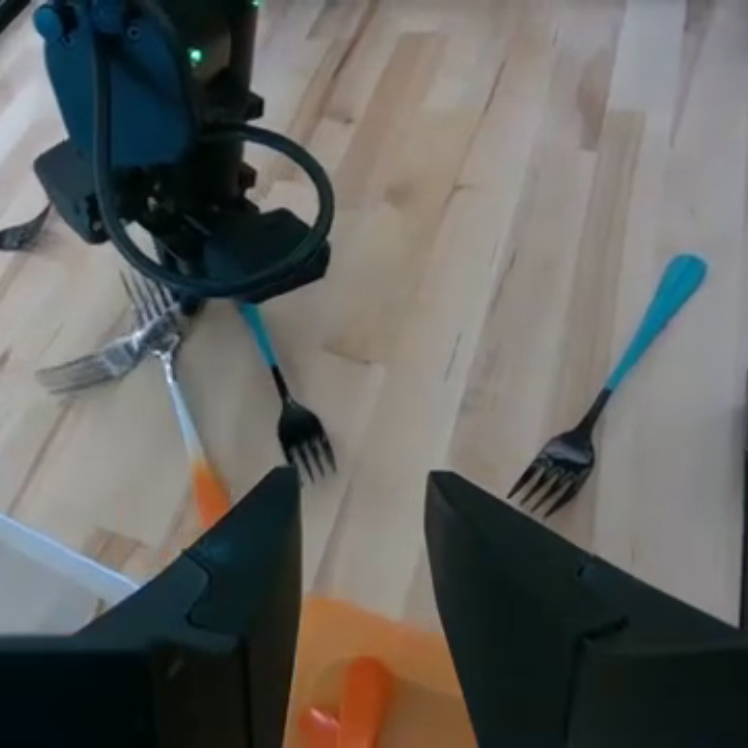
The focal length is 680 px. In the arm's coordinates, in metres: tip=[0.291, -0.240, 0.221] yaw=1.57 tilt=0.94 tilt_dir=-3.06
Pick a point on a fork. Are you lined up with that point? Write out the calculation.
Fork: at (557, 474)
Going straight down, the gripper lands at: (393, 706)
Error right in the picture ≈ 0.091 m
Error up in the picture ≈ 0.104 m
Picture right, in the arm's axes = (cos(yaw), sin(yaw)) = (cos(1.57), sin(1.57)) = (0.001, 1.000)
Picture up, in the arm's axes = (-sin(yaw), cos(yaw)) = (-1.000, 0.001)
Move = error right · picture right + error up · picture up = 0.091 · (0.001, 1.000) + 0.104 · (-1.000, 0.001) = (-0.104, 0.091) m
New position = tip + move = (0.291, -0.240) + (-0.104, 0.091) = (0.187, -0.149) m
Distance to move = √((-0.104)² + 0.091²) = 0.138 m
Lined up (within 0.02 m)? 0.138 ≥ 0.02, so no
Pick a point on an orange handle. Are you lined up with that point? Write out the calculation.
Orange handle: at (206, 485)
Going straight down, the gripper lands at: (393, 706)
Error right in the picture ≈ -0.095 m
Error up in the picture ≈ 0.116 m
Picture right, in the arm's axes = (cos(yaw), sin(yaw)) = (cos(1.57), sin(1.57)) = (0.001, 1.000)
Picture up, in the arm's axes = (-sin(yaw), cos(yaw)) = (-1.000, 0.001)
Move = error right · picture right + error up · picture up = -0.095 · (0.001, 1.000) + 0.116 · (-1.000, 0.001) = (-0.116, -0.095) m
New position = tip + move = (0.291, -0.240) + (-0.116, -0.095) = (0.175, -0.335) m
Distance to move = √((-0.116)² + (-0.095)²) = 0.150 m
Lined up (within 0.02 m)? 0.150 ≥ 0.02, so no
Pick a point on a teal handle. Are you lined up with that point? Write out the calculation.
Teal handle: at (686, 269)
Going straight down, the gripper lands at: (393, 706)
Error right in the picture ≈ 0.189 m
Error up in the picture ≈ 0.226 m
Picture right, in the arm's axes = (cos(yaw), sin(yaw)) = (cos(1.57), sin(1.57)) = (0.001, 1.000)
Picture up, in the arm's axes = (-sin(yaw), cos(yaw)) = (-1.000, 0.001)
Move = error right · picture right + error up · picture up = 0.189 · (0.001, 1.000) + 0.226 · (-1.000, 0.001) = (-0.226, 0.189) m
New position = tip + move = (0.291, -0.240) + (-0.226, 0.189) = (0.065, -0.051) m
Distance to move = √((-0.226)² + 0.189²) = 0.295 m
Lined up (within 0.02 m)? 0.295 ≥ 0.02, so no
